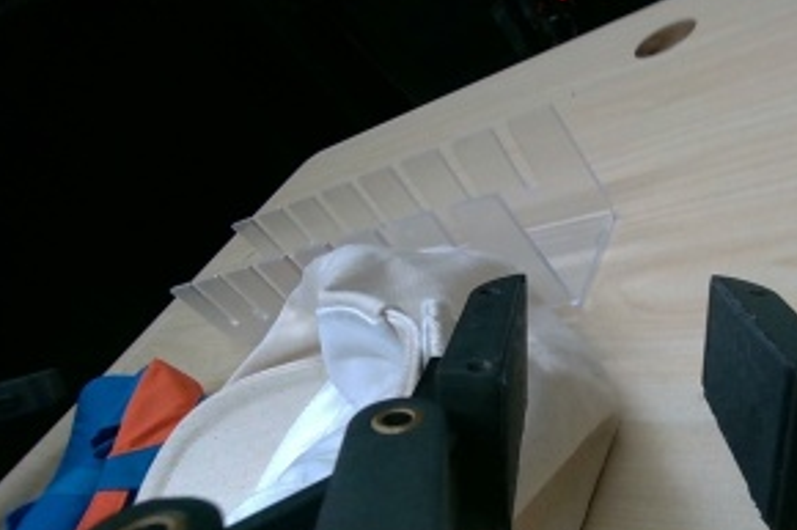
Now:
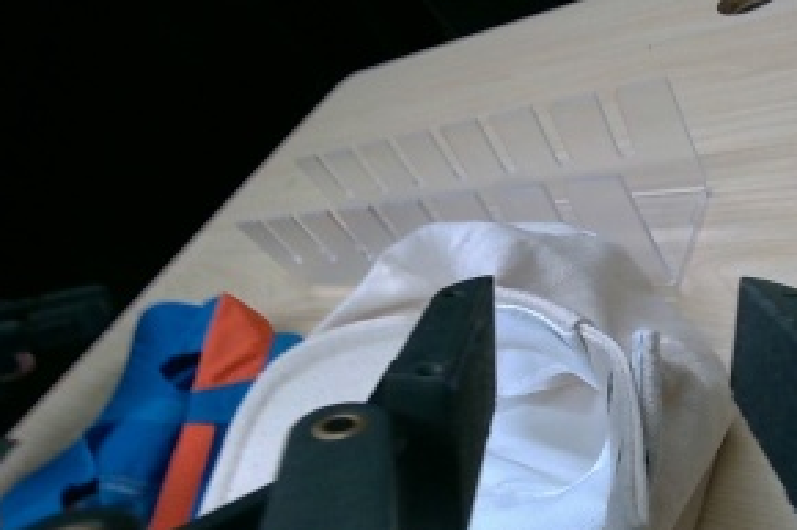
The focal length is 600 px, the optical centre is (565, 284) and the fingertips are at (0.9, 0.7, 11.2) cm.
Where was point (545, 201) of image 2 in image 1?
[437, 230]
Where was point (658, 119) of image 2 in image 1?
[554, 147]
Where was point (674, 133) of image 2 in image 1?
[571, 159]
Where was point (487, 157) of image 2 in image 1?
[406, 202]
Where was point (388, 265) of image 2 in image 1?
[294, 309]
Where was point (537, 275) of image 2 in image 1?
[382, 284]
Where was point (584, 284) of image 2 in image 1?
[433, 289]
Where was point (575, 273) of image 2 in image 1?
[427, 280]
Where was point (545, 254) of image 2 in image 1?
[397, 264]
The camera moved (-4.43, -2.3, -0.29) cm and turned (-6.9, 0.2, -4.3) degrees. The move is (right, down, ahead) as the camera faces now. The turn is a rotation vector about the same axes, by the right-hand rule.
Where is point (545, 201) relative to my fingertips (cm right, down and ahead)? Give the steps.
In image 1: (437, 230)
Lens distortion: small
With the camera's turn undone = (437, 230) rotated by (6.9, -0.2, 4.3) degrees = (440, 146)
Parallax in x = 440 − 545 = -105 px
Pixels from centre = 440 − 565 = -125 px
Depth = (focal length × move right − pixels from centre × move ahead) / parallax = (600 × (-4.43) − (-125) × (-0.29)) / (-105) = (-2658 − 36.25) / (-105) = -2694.25 / (-105) = 25.7 cm
Right of the camera = (x − centre x) × depth / focal length = (545 − 565) × 25.7 / 600 = -0.9 cm
Down from the camera = (y − centre y) × depth / focal length = (201 − 284) × 25.7 / 600 = -3.6 cm
Offset = (right, down, depth) − fingertips = (-0.9, -3.6, 25.7) − (0.9, 0.7, 11.2) = (-1.8, -4.3, 14.5) cm
Would closing now pinch that exact spot? no
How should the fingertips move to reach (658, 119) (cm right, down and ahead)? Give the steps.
In image 1: (554, 147)
Lens distortion: small
With the camera's turn undone = (554, 147) rotated by (6.9, -0.2, 4.3) degrees = (565, 68)
Parallax in x = 565 − 658 = -93 px
Pixels from centre = 565 − 565 = 0 px
Depth = (focal length × move right − pixels from centre × move ahead) / parallax = (600 × (-4.43) − 0 × (-0.29)) / (-93) = (-2658 − 0) / (-93) = -2658 / (-93) = 28.6 cm
Right of the camera = (x − centre x) × depth / focal length = (658 − 565) × 28.6 / 600 = 4.4 cm
Down from the camera = (y − centre y) × depth / focal length = (119 − 284) × 28.6 / 600 = -7.9 cm
Offset = (right, down, depth) − fingertips = (4.4, -7.9, 28.6) − (0.9, 0.7, 11.2) = (3.5, -8.6, 17.4) cm
Would closing now pinch that exact spot? no
